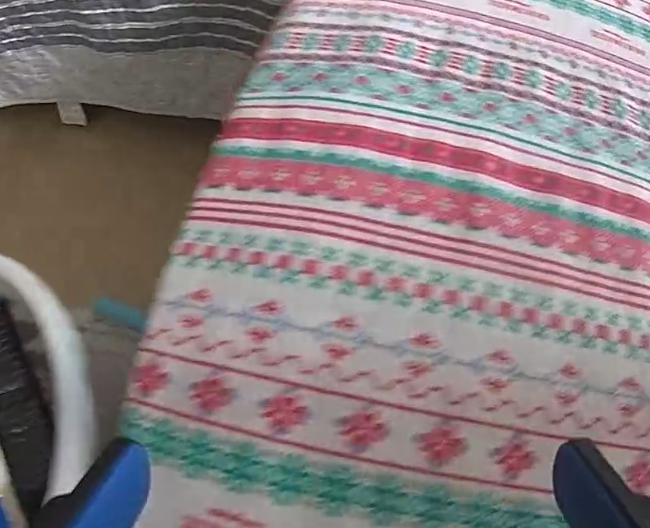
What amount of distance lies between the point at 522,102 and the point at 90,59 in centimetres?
49.8

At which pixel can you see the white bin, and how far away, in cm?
(52, 325), 19.4 cm

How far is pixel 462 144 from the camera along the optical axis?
21.8cm

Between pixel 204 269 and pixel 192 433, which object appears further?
pixel 204 269

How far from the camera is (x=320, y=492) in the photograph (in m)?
0.155

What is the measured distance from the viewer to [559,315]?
18.1cm

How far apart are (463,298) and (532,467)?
7.0 centimetres

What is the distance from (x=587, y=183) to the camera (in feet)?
0.684

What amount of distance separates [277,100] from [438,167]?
8.8 centimetres

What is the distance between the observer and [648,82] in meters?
0.242

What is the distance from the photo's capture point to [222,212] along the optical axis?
0.211 meters

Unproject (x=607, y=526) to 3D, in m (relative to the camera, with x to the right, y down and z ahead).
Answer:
(0.053, 0.049, 0.072)

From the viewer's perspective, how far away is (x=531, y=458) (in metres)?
0.157

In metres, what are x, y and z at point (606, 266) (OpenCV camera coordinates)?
(0.122, -0.001, 0.190)

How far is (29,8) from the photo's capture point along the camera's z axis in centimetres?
43.5

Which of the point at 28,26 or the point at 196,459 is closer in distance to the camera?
the point at 196,459

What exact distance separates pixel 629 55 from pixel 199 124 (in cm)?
53.4

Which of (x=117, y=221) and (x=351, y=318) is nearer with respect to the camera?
(x=351, y=318)
